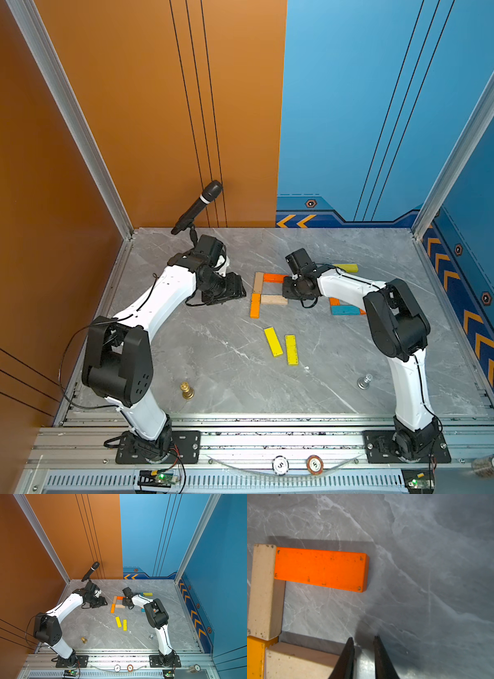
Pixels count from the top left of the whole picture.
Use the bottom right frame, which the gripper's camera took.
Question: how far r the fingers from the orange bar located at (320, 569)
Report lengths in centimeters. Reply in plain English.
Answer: I'd put it at 7.1 cm.

